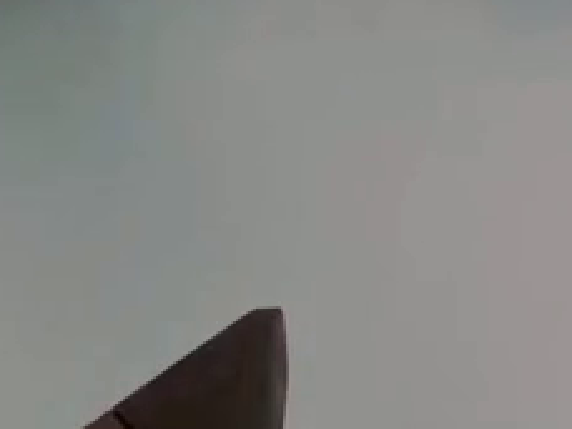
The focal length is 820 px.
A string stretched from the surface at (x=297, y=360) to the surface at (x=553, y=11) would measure 15.2 centimetres.
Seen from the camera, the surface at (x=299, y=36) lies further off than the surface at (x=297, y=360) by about 5.3 centimetres.
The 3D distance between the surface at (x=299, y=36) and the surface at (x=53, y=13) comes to 9.2 centimetres.
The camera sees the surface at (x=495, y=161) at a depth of 25.6 centimetres.
